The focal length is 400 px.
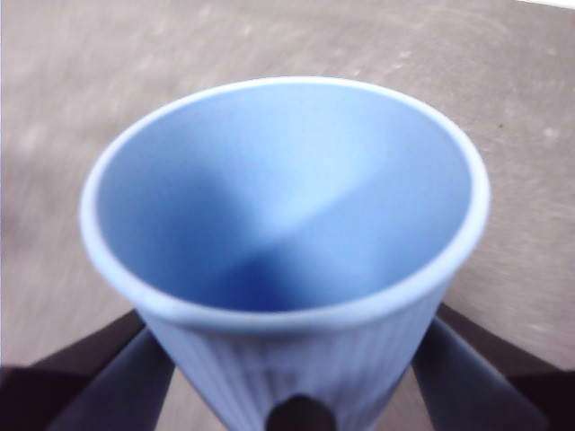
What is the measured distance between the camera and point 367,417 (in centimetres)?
9.3

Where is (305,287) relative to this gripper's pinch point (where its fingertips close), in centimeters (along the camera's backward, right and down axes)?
(-0.3, 0.4, -0.1)

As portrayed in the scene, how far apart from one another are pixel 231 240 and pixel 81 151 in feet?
0.848

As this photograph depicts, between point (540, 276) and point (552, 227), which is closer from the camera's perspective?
point (540, 276)

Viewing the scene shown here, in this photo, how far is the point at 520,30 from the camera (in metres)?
0.460

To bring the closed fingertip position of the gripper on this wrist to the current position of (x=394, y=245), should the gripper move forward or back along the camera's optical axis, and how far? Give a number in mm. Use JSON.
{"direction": "back", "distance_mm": 26}

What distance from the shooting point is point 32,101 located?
1.230 feet

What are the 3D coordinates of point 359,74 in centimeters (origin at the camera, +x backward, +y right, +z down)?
(-40.1, 6.4, -13.8)

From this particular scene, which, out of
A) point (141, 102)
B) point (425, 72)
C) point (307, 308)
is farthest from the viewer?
point (425, 72)

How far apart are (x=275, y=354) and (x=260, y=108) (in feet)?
0.224

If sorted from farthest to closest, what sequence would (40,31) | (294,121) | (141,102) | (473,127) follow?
(40,31)
(141,102)
(473,127)
(294,121)

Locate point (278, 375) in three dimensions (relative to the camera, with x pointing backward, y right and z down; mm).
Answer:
(-66, -3, 26)

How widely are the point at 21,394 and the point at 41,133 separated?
0.344m

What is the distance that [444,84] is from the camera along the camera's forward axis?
0.388 m

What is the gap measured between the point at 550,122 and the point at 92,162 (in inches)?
14.89

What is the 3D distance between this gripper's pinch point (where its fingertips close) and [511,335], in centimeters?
15.4

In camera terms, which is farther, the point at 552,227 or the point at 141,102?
the point at 141,102

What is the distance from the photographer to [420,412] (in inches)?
7.79

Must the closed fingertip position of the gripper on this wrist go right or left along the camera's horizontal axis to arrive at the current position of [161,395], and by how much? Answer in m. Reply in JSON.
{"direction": "left", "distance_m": 0.035}

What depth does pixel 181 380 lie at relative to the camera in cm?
20.7

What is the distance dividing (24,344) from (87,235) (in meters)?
0.199

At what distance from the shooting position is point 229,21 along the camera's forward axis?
0.486 meters

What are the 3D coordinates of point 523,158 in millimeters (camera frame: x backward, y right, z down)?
(-317, 178, -43)

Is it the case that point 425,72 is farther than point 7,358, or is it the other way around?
point 425,72

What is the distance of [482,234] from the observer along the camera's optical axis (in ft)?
0.878

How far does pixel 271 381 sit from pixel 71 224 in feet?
0.833

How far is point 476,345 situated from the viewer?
9.1cm
